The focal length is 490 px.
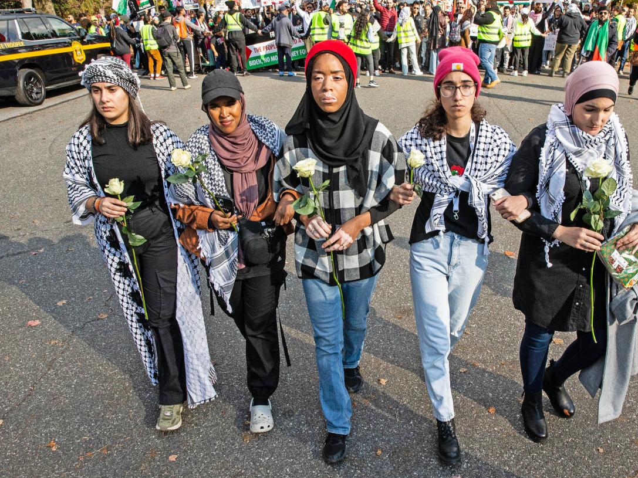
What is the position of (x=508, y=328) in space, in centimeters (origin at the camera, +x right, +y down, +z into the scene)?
(146, 69, 375)

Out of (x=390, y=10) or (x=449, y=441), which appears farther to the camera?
(x=390, y=10)

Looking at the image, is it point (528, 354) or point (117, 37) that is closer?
point (528, 354)

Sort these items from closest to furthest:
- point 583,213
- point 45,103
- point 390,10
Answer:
point 583,213 → point 45,103 → point 390,10

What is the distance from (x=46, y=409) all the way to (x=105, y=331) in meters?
0.84

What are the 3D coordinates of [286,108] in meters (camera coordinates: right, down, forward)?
(-0.73, -2.93, 11.04)

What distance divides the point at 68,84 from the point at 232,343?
12321mm

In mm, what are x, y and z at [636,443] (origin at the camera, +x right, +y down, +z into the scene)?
(1769, 1138, 2680)

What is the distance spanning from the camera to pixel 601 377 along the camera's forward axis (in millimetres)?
2632

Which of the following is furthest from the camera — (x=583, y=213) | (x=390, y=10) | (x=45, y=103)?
(x=390, y=10)

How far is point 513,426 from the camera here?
2851 mm

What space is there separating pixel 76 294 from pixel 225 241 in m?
2.53

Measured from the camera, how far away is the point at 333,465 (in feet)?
8.88

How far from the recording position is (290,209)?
252 centimetres

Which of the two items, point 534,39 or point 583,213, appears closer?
point 583,213

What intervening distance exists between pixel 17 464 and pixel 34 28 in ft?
40.5

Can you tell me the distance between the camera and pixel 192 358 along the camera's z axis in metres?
3.08

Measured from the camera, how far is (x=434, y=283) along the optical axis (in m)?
2.63

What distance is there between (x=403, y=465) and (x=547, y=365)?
1304 mm

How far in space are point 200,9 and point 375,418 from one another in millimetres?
19803

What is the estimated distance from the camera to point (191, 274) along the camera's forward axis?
304 centimetres

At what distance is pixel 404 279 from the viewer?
4.54m

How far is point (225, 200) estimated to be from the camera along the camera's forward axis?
2670mm
